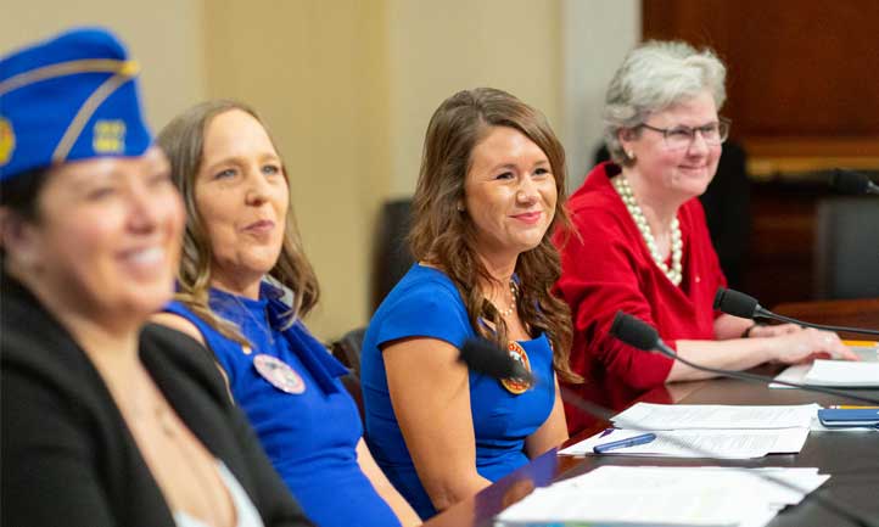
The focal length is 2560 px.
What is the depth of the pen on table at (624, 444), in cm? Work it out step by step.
Edges: (592, 451), (656, 435)
Actual size ≈ 10.3 cm
Size in the image = sqrt((656 - 592)^2 + (451 - 435)^2) = 66 px
Depth = focal length * actual size / size in the image = 2560 * 10.3 / 66 = 399.5 cm
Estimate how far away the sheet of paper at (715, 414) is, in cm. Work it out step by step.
Edges: (614, 416), (817, 417)
Actual size ≈ 35.1 cm
Size in the image = sqrt((817 - 614)^2 + (417 - 416)^2) = 203 px
Depth = focal length * actual size / size in the image = 2560 * 35.1 / 203 = 442.6 cm
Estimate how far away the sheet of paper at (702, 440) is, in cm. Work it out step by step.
Edges: (572, 444), (804, 443)
Actual size ≈ 36.2 cm
Size in the image = sqrt((804 - 572)^2 + (444 - 443)^2) = 232 px
Depth = focal length * actual size / size in the image = 2560 * 36.2 / 232 = 399.4 cm
